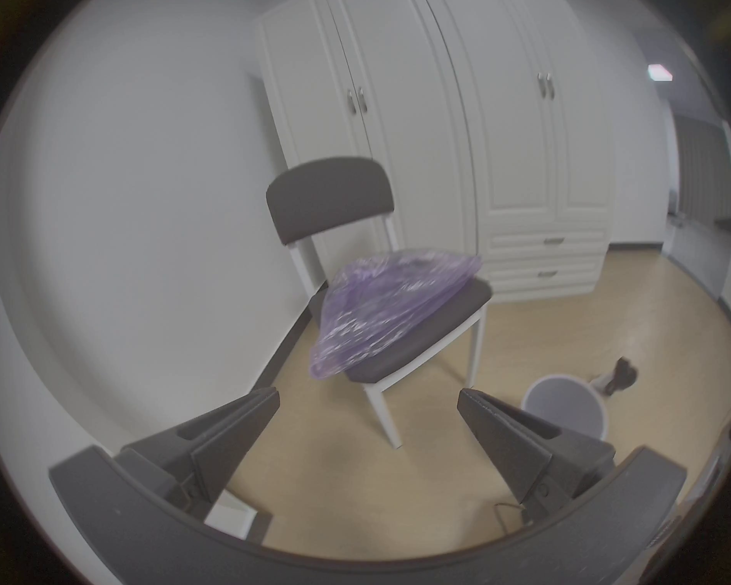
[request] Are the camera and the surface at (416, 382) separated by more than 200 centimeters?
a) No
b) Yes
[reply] a) No
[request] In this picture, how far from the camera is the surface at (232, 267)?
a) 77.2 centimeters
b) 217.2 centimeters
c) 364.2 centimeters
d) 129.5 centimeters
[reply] a) 77.2 centimeters
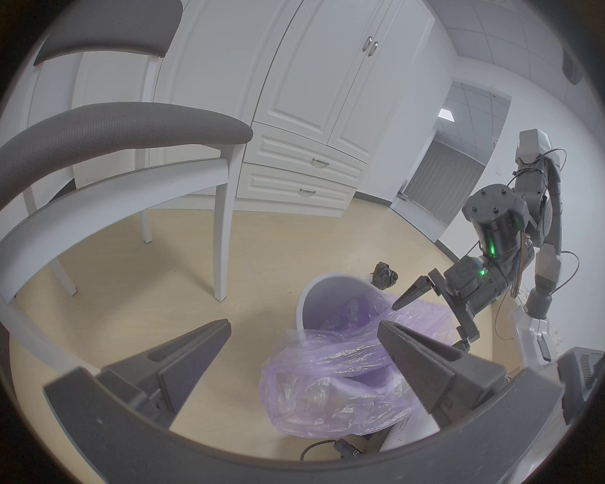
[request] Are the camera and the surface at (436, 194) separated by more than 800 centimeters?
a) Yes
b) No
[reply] b) No
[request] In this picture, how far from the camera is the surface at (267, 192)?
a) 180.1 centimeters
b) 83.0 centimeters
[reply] b) 83.0 centimeters
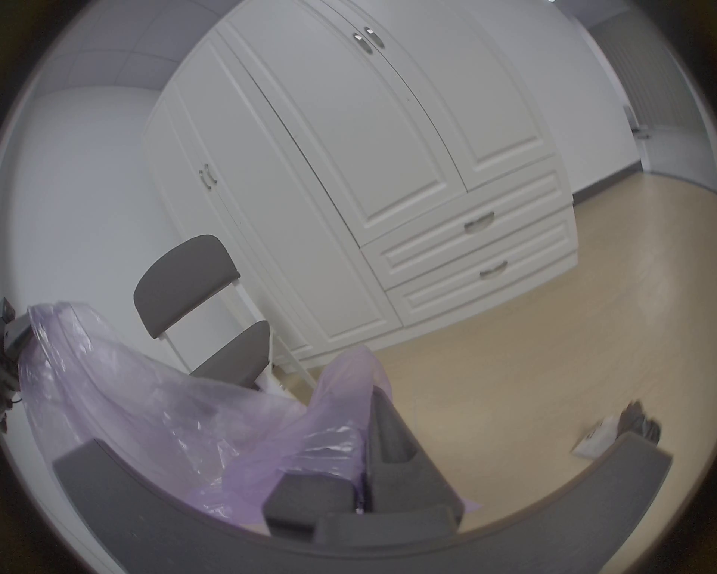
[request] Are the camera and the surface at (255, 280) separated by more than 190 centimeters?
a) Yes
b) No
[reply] b) No
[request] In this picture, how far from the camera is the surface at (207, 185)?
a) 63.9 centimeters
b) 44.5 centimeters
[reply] a) 63.9 centimeters
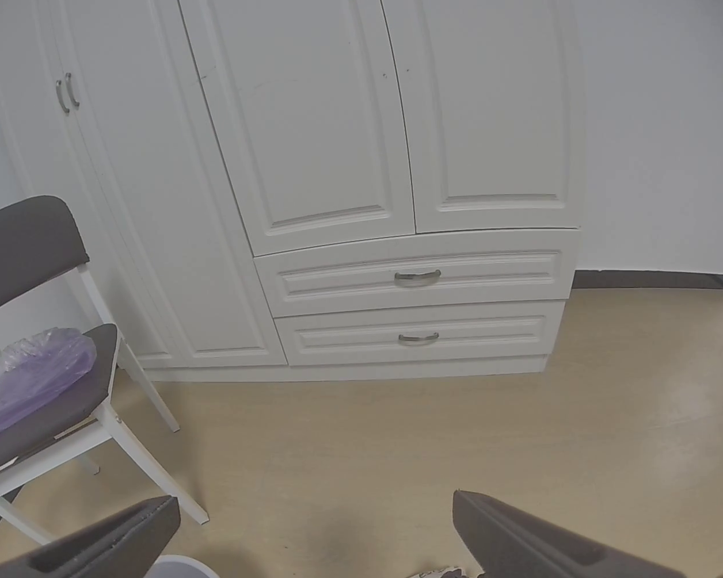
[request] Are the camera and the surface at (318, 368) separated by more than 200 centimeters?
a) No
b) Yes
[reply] a) No
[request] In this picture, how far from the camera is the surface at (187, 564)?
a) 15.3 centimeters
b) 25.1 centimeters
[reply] b) 25.1 centimeters
